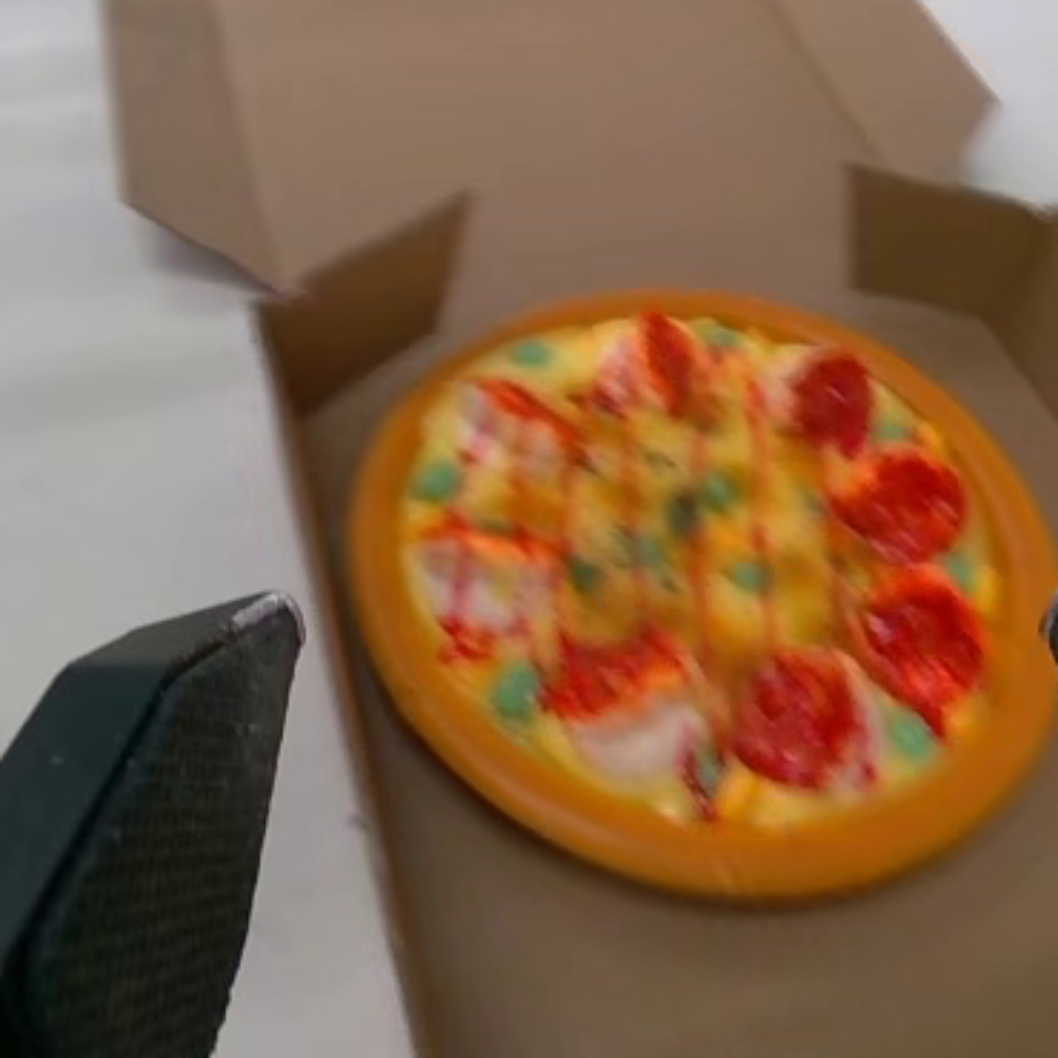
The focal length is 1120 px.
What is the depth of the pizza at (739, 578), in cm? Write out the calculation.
True size ≈ 14.4 cm
Endpoints: (401, 482), (990, 650)
Apparent size = √((990 - 401)² + (650 - 482)²) = 612 px
Distance from the camera = focal length × true size / apparent size = 1120 × 14.4 / 612 = 26.4 cm
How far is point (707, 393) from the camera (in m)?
0.294
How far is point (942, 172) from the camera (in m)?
0.378
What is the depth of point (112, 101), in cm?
35.2
